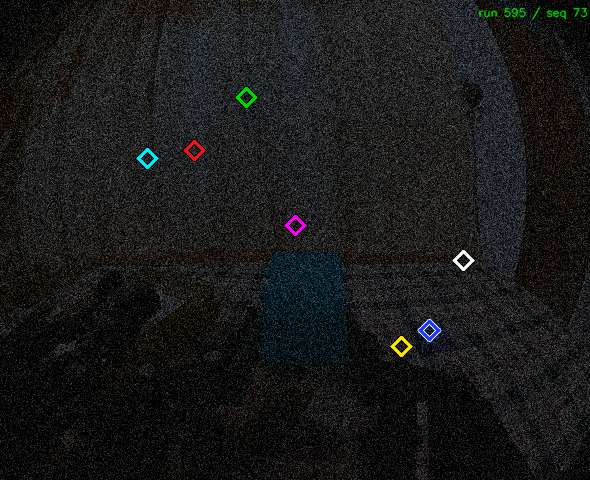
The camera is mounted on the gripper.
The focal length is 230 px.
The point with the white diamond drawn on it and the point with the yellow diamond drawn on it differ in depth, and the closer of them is the point with the yellow diamond drawn on it.
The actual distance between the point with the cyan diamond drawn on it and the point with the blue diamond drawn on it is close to 65 cm.
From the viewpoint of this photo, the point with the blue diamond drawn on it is 23 cm away.
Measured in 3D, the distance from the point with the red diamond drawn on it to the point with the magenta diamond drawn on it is 30 cm.
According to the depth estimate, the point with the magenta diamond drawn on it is 48 cm from the camera.
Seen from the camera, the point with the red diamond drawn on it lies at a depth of 45 cm.
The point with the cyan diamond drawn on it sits 43 cm from the camera.
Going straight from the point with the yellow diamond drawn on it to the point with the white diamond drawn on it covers 38 cm.
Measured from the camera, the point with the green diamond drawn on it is 38 cm away.
